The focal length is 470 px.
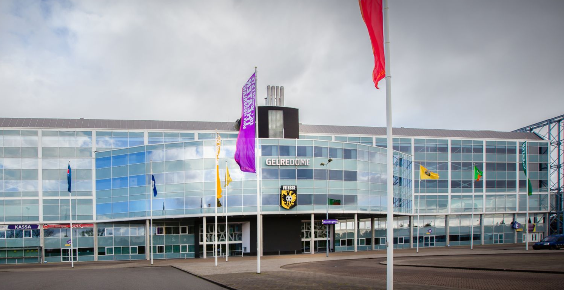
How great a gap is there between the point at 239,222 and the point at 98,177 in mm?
19387

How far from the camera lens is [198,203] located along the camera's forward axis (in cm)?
5439

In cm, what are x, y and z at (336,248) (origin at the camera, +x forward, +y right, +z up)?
(6706, 781, -1476)

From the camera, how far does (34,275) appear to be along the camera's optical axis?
35.2m

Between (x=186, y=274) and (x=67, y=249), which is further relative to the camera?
(x=67, y=249)

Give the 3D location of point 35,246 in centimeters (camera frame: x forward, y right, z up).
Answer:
(6055, -3154, -1296)

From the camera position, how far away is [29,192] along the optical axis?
61.7m

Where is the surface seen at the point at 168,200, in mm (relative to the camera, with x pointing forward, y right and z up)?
(55437, -13310, -6469)

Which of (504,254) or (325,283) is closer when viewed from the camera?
(325,283)

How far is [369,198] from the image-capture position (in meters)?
59.0

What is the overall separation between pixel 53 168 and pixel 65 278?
3686 cm

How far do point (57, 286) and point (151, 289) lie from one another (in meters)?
6.27

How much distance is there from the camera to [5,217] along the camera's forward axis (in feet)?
199

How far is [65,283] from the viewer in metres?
25.6

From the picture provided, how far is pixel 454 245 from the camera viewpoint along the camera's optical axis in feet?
250

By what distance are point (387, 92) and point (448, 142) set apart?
212 ft

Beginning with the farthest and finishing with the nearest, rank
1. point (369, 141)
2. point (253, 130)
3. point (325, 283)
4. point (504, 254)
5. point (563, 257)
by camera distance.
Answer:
point (369, 141) > point (504, 254) > point (563, 257) > point (253, 130) > point (325, 283)

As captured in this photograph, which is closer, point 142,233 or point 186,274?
point 186,274

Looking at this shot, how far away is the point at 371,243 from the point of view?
69412 mm

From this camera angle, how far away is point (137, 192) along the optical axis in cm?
5742

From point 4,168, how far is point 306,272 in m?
49.4

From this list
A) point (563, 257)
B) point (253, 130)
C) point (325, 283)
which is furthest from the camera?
point (563, 257)

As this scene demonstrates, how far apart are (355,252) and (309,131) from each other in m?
21.8
